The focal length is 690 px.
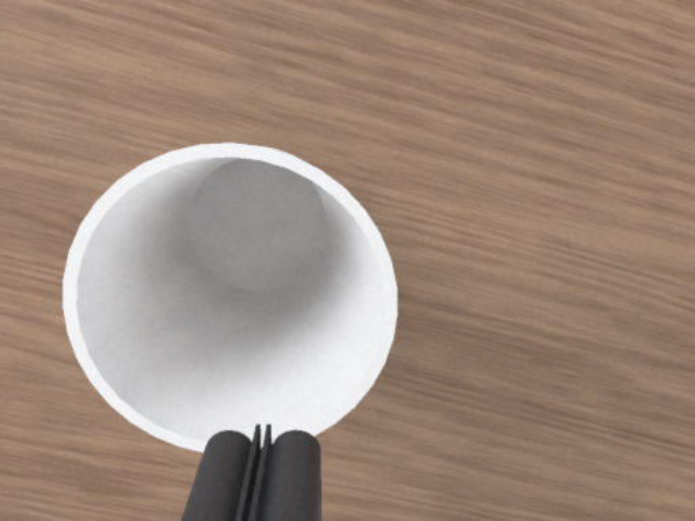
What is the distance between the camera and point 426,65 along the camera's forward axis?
0.234 m

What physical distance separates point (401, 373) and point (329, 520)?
7.2 centimetres

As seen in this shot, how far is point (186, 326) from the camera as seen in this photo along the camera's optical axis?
0.210 meters

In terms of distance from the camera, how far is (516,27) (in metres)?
0.232

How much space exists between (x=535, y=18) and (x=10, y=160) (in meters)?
0.185

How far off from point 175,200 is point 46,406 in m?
0.107

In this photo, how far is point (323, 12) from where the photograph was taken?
0.227m

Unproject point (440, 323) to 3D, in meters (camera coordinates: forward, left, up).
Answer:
(0.261, -0.035, -0.024)

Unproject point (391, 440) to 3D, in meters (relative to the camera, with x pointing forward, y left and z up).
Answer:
(0.274, -0.018, -0.072)

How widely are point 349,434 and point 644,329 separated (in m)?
0.122

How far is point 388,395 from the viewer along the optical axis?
0.268 m

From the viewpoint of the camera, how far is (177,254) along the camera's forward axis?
227mm

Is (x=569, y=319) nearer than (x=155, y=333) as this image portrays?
No

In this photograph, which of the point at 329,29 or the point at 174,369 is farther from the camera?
the point at 329,29

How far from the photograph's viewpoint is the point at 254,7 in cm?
22.5

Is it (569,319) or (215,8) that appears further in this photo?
(569,319)

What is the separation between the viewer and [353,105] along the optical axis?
236 millimetres
